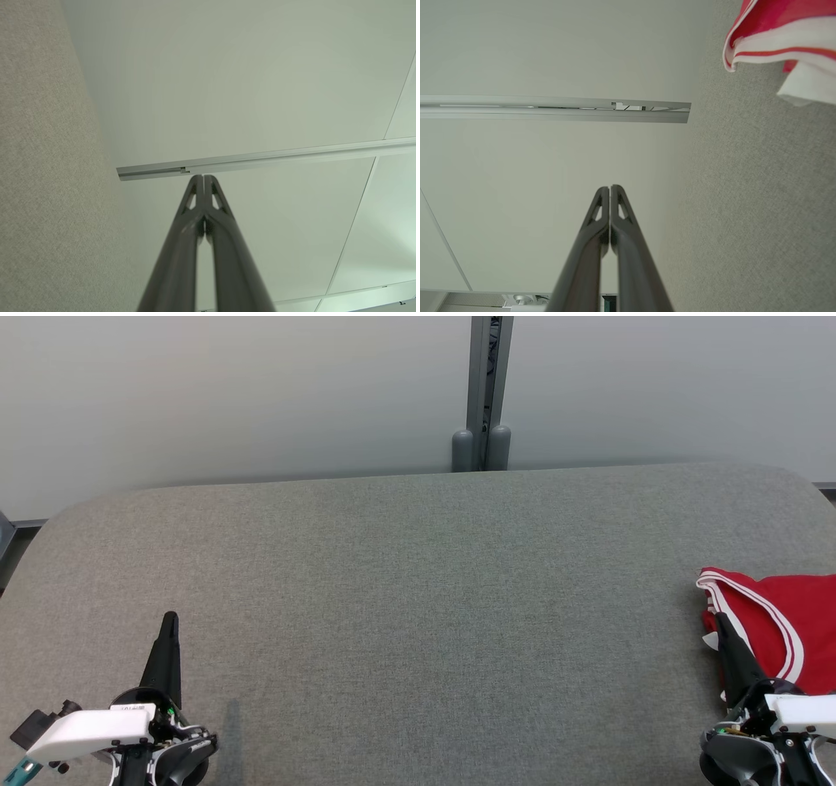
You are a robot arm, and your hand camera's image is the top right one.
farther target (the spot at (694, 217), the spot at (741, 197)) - The spot at (694, 217)
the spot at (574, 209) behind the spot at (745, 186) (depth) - 59.2 cm
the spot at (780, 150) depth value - 17.4 cm
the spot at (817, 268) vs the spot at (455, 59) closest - The spot at (817, 268)
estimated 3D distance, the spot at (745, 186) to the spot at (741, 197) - 1.2 cm
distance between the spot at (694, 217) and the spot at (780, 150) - 17.1 cm
